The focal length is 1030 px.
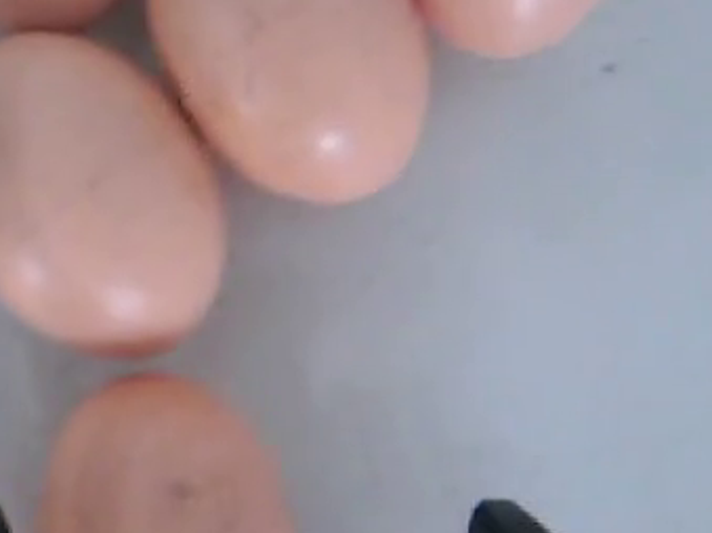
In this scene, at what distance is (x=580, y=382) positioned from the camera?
0.687 feet

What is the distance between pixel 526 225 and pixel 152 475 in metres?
0.092

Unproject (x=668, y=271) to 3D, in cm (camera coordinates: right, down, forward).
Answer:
(6.1, 0.1, 21.2)

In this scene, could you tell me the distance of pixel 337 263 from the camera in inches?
8.04

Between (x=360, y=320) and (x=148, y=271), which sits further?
(x=360, y=320)

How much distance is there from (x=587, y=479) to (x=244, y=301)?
76mm

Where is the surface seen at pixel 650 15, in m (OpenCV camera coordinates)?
(0.057, -0.049, 0.213)

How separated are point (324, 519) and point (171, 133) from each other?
84 mm

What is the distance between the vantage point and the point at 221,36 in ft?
0.523

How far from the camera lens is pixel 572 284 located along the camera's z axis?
21.0 centimetres

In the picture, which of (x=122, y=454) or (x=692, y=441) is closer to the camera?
(x=122, y=454)

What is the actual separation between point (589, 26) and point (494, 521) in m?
0.128

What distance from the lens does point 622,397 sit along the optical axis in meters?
0.210

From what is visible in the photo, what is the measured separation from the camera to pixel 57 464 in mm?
159

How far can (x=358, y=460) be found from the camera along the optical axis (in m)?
0.203

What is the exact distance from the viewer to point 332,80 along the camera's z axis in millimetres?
161

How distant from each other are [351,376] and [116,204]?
68 mm

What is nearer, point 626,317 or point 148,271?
point 148,271

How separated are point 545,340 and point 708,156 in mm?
48

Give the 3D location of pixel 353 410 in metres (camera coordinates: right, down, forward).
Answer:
(0.000, 0.028, 0.204)

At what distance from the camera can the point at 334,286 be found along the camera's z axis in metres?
0.204
